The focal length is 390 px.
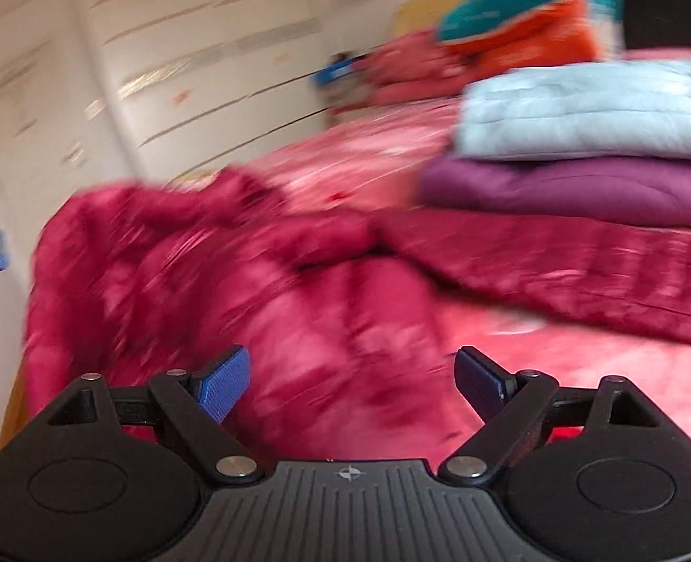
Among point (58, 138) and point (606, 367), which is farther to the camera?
point (58, 138)

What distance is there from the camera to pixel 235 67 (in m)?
2.375

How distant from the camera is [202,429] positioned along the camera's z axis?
0.071 metres

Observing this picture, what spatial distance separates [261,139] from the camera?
2.628 meters

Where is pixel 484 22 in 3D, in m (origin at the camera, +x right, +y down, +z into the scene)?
(0.513, -0.946, 1.172)

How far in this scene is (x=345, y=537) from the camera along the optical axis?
0.046 m

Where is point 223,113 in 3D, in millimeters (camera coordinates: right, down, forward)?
(-831, -1116, 2423)

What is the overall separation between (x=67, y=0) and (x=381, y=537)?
3.293 metres

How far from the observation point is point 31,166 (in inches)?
80.77

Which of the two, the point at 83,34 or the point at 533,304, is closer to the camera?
the point at 533,304

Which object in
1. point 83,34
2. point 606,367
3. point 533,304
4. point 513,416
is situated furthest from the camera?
point 83,34

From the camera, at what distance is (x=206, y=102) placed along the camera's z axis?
233.8cm

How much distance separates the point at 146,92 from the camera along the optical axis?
209.1 cm

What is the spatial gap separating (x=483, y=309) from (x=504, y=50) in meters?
1.259

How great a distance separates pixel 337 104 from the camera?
8.896 feet

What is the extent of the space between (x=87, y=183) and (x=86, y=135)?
1.145ft

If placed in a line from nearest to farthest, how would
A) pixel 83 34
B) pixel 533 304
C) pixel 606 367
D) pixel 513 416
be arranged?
1. pixel 513 416
2. pixel 606 367
3. pixel 533 304
4. pixel 83 34

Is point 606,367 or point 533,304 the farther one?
point 533,304

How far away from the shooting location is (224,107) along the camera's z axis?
2419mm

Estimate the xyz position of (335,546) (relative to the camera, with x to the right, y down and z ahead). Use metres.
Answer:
(-0.002, 0.036, 0.045)

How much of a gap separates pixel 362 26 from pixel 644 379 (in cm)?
282.5

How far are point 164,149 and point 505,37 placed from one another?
6.833 feet

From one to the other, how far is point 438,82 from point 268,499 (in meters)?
1.797
